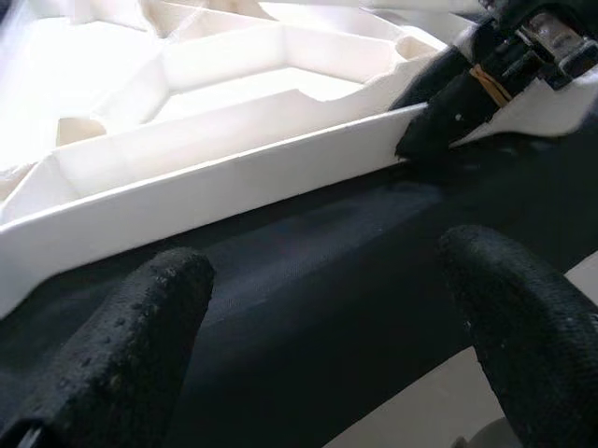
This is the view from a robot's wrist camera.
### Find the depth of point x=85, y=294. Use mm. Just the number.
160

### Between point x=385, y=125 and point x=474, y=172, what's the distance (mm)? Just the number.
61

### Which is nearest the camera out of point x=433, y=153 and point x=148, y=387?
point x=148, y=387

### Find the real distance, not the image one, between point x=205, y=231 and point x=433, y=153. Use mm. Just the number.
135

### Please tell me whether point x=474, y=172 or point x=26, y=270 is farther from the camera.
point x=474, y=172

### Depth reading at point x=385, y=125 (mm)? Just the number.
205

